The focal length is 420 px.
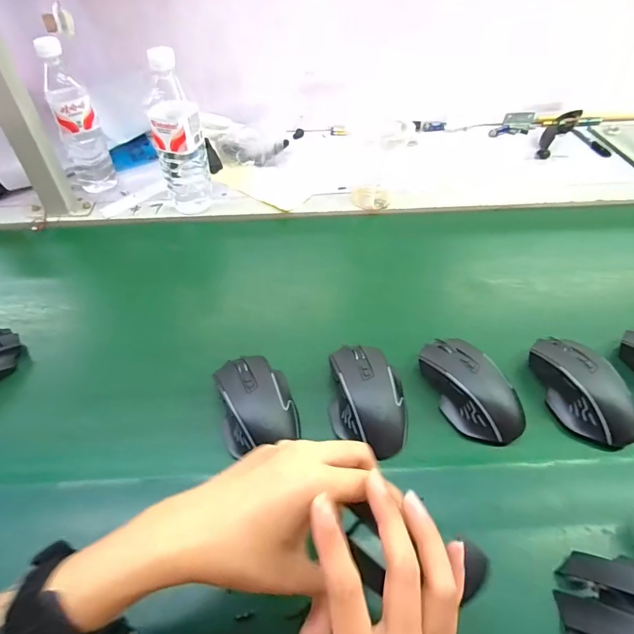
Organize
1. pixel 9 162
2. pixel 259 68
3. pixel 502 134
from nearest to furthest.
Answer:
pixel 9 162 < pixel 259 68 < pixel 502 134

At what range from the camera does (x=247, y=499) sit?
231mm

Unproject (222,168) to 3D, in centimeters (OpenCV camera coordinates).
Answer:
(-17.5, -27.3, 74.6)

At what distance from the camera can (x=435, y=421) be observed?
1.458 feet

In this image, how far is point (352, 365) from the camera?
427 millimetres

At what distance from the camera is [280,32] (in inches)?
28.60

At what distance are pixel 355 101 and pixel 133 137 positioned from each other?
437 millimetres

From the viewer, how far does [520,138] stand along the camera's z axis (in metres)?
0.837

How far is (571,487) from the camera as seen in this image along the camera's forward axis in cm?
40.1

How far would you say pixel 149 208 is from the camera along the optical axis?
0.654 m

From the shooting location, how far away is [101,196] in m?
0.672

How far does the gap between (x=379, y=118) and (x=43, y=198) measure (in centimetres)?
62.6

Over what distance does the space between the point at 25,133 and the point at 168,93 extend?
8.16 inches

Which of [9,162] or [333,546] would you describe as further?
[9,162]

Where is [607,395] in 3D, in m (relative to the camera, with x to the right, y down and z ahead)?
(0.267, 0.071, 0.416)

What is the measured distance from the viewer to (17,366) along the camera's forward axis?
0.455 metres

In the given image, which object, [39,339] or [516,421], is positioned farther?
[39,339]

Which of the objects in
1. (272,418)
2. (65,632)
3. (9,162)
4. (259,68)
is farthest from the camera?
(259,68)

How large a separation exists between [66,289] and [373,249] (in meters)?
0.537

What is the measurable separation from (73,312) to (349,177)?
489 millimetres

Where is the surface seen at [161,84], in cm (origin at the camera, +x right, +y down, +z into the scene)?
(-20.1, -30.2, 51.4)

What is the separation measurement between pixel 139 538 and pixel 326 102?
0.802 meters

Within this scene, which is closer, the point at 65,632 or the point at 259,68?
the point at 65,632
